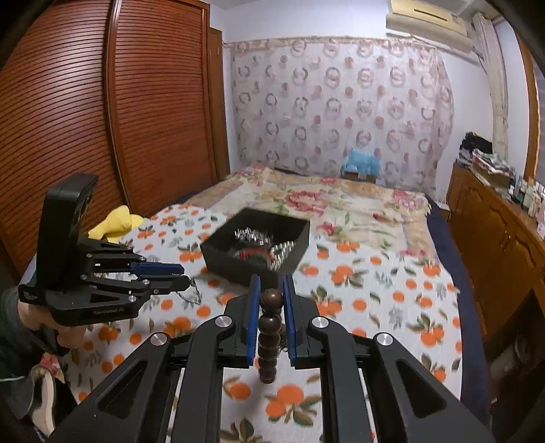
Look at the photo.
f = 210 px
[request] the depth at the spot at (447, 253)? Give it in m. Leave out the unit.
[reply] 0.705
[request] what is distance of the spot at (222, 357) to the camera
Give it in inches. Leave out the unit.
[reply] 2.6
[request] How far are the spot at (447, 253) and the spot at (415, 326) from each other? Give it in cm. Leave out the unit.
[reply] 78.5
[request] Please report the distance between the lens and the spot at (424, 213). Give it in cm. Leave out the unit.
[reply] 100.6
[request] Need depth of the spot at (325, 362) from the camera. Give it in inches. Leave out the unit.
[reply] 2.5
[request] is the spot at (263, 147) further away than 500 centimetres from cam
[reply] no
